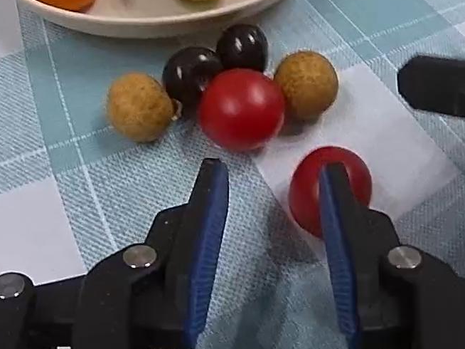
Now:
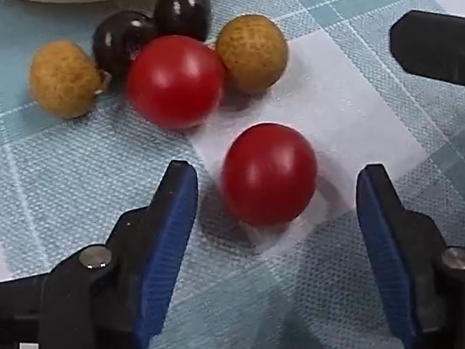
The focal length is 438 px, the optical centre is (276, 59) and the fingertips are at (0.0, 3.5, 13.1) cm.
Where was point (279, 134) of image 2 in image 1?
[338, 156]
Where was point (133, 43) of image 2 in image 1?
[201, 76]
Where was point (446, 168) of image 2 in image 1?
out of view
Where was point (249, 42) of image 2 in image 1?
[306, 75]
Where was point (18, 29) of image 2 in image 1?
[86, 61]
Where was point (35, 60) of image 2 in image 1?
[114, 90]
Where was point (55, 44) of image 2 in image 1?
[131, 76]
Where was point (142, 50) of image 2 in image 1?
[211, 82]
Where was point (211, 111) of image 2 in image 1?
[272, 135]
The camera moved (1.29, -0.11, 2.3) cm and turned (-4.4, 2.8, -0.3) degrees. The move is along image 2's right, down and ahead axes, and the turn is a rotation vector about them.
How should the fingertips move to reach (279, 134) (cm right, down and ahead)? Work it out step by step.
Same point in image 1: (338, 156)
Lens distortion: small
Without the rotation = (338, 156) rotated by (4.4, -2.8, 0.3) degrees = (315, 121)
Shift in x = 315 - 279 = 36 px
Pixels from centre = 315 - 276 = 39 px
Depth = (focal length × move right - pixels from centre × move ahead) / shift = (438 × 1.29 - 39 × 2.3) / 36 = (565.02 - 89.7) / 36 = 475.32 / 36 = 13.2 cm
Right of the camera = (x - centre x) × depth / focal length = (279 - 276) × 13.2 / 438 = 0.1 cm
Down from the camera = (y - centre y) × depth / focal length = (134 - 59) × 13.2 / 438 = 2.3 cm
Offset = (right, down, depth) - fingertips = (0.1, 2.3, 13.2) - (0.0, 3.5, 13.1) = (0.1, -1.2, 0.1) cm
Between the fingers? maybe
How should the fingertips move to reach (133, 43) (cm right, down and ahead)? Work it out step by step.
Same point in image 1: (201, 76)
Lens distortion: too large to triangulate
Estimated depth ≈ 15.1 cm
Right of the camera ≈ -5.1 cm
Down from the camera ≈ -0.6 cm
Offset = (right, down, depth) - fingertips = (-5.1, -0.6, 15.1) - (0.0, 3.5, 13.1) = (-5.1, -4.1, 2.0) cm
Between the fingers? no
